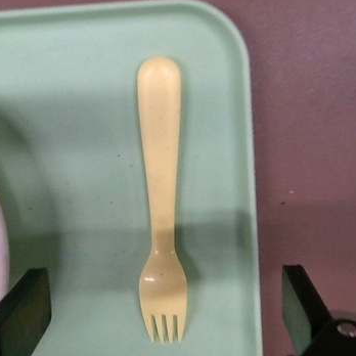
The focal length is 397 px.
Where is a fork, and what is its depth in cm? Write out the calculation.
Location: (159, 201)
Endpoints: (160, 56), (164, 342)
Span in the image = sqrt((164 - 160)**2 + (342 - 56)**2) = 286 px
True span ~ 15.6 cm
Distance = focal length * true span / span in the image = 397 * 15.6 / 286 = 21.7 cm
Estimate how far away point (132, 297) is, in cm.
21.8
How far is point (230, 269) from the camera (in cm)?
21.5
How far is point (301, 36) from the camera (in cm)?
20.4
